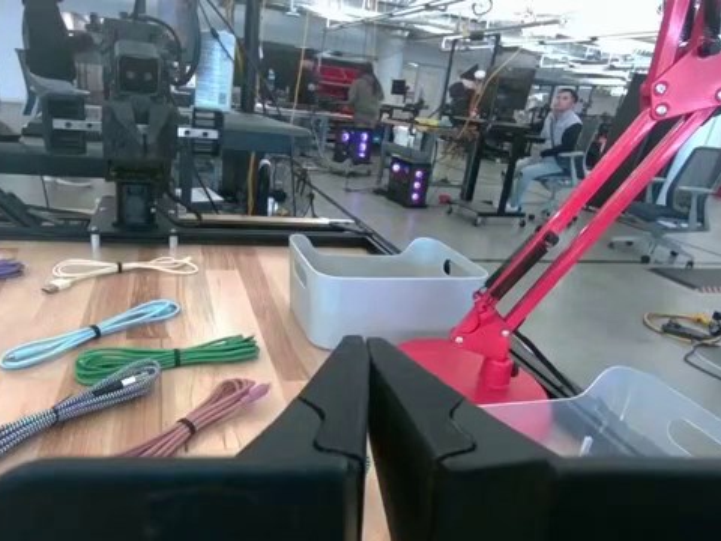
Prompt: How far back from the surface at [582, 323] is the surface at [302, 33] along the optical axis?
Response: With the surface at [582, 323] set to zero depth, the surface at [302, 33] sits at 1.17 m.

Prompt: camera to the surface at [604, 29] distance pls
Response: The depth of the surface at [604, 29] is 4.51 m.

Prompt: Depth estimate for the surface at [173, 331], please.
Response: In this image, the depth of the surface at [173, 331] is roughly 0.48 m.

Prompt: Need to know the nearer one: the surface at [419, 197] or the surface at [42, 392].
Response: In the depth comparison of the surface at [419, 197] and the surface at [42, 392], the closer one is the surface at [42, 392].

